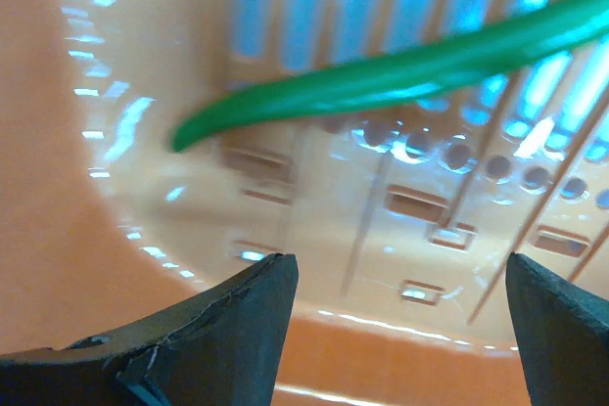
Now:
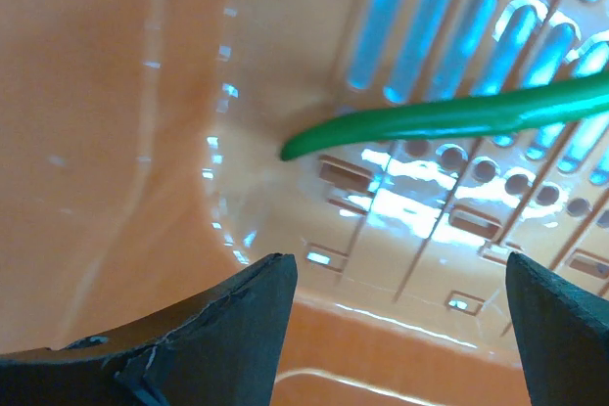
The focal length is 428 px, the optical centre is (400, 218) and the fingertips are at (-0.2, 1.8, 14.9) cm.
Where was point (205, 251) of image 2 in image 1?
[119, 258]
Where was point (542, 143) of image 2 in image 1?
[484, 103]
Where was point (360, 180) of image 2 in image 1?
[274, 166]
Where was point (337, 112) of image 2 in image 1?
[229, 89]
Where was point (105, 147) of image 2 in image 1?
out of view
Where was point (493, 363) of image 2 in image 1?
[462, 353]
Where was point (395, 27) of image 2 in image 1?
out of view
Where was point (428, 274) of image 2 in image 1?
[374, 264]
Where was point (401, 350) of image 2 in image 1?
[355, 349]
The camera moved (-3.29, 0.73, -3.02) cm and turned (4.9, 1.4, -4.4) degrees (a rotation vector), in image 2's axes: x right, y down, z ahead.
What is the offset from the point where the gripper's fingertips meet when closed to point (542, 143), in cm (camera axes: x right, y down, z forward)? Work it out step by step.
Match in image 1: (484, 103)
Lens distortion: small
With the camera's turn undone = (484, 103) rotated by (-4.9, -1.4, 4.4) degrees = (479, 148)
Shift in x = 479 − 542 = -63 px
Pixels from centre = 479 − 400 = 79 px
Depth = (focal length × move right − pixels from centre × move ahead) / shift = (428 × (-3.29) − 79 × (-3.02)) / (-63) = (-1408.12 − (-238.58)) / (-63) = -1169.54 / (-63) = 18.6 cm
Right of the camera = (x − centre x) × depth / focal length = (542 − 400) × 18.6 / 428 = 6.2 cm
Down from the camera = (y − centre y) × depth / focal length = (143 − 218) × 18.6 / 428 = -3.3 cm
From the fingertips = (right, down, depth) − fingertips = (6.2, -3.3, 18.6) − (-0.2, 1.8, 14.9) = (6.4, -5.1, 3.7) cm
Between the fingers? no
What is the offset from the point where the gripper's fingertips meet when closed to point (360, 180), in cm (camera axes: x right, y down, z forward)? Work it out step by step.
Match in image 1: (274, 166)
Lens distortion: small
With the camera's turn undone = (274, 166) rotated by (-4.9, -1.4, 4.4) degrees = (267, 193)
Shift in x = 267 − 360 = -93 px
Pixels from centre = 267 − 400 = -133 px
Depth = (focal length × move right − pixels from centre × move ahead) / shift = (428 × (-3.29) − (-133) × (-3.02)) / (-93) = (-1408.12 − 401.66) / (-93) = -1809.78 / (-93) = 19.5 cm
Right of the camera = (x − centre x) × depth / focal length = (360 − 400) × 19.5 / 428 = -1.8 cm
Down from the camera = (y − centre y) × depth / focal length = (180 − 218) × 19.5 / 428 = -1.7 cm
From the fingertips = (right, down, depth) − fingertips = (-1.8, -1.7, 19.5) − (-0.2, 1.8, 14.9) = (-1.6, -3.5, 4.6) cm
Between the fingers? no
